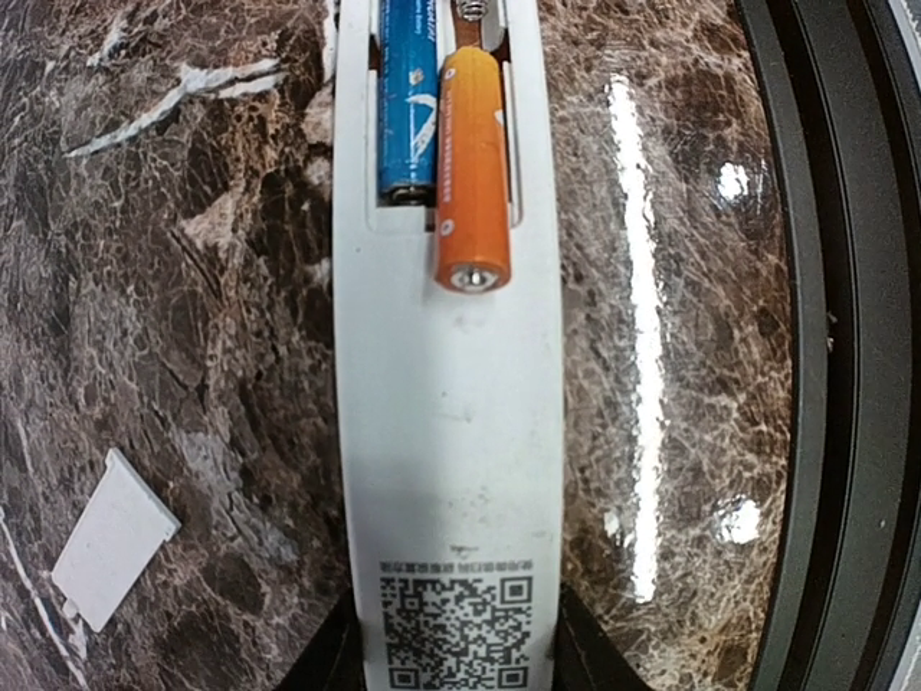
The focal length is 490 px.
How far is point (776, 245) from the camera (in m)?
0.087
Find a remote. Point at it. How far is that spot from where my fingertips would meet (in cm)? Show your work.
Where the fingertips would meet: at (460, 609), depth ≈ 9.2 cm
Remote: at (446, 432), depth ≈ 7.4 cm
Ahead = object depth − fingertip depth = 7.4 − 9.2 = -1.8 cm
Right of the fingertips ≈ -0.3 cm
Down from the fingertips ≈ -4.1 cm
Total distance = √(ahead² + right² + down²) = √((-1.8)² + (-0.3)² + (-4.1)²) = 4.5 cm
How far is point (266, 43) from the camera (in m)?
0.097
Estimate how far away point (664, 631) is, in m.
0.092
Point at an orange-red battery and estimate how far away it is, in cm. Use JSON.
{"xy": [471, 166], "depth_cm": 6.6}
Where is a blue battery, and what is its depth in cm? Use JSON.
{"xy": [407, 101], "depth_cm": 7.3}
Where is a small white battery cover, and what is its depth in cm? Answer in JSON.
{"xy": [112, 537], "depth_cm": 10.5}
